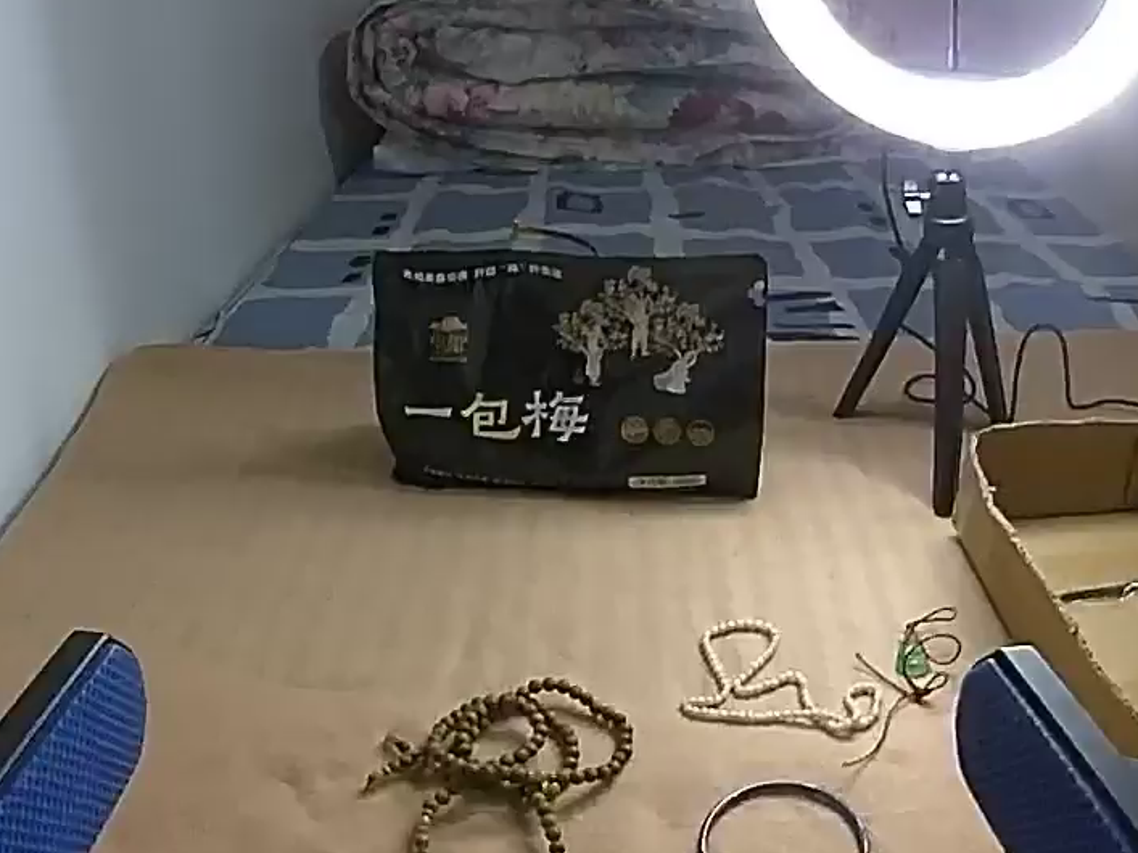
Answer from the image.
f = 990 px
Cropping away the half of the image without the green pendant, which half would be kept, left or right?
=> Right
If you read the photo like a line of Hebrew text, does the green pendant come before or after the middle?
=> Before
